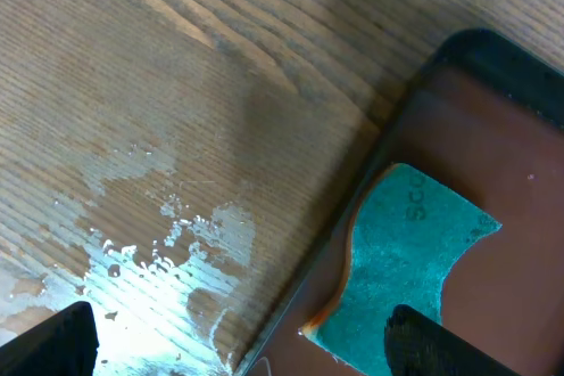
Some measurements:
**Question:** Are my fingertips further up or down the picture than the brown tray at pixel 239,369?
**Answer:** up

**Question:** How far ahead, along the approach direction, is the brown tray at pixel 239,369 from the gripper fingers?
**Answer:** 3.7 in

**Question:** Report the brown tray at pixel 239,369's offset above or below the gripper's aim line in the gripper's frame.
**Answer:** 5.4 in down

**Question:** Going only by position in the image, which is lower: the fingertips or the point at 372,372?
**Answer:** the point at 372,372

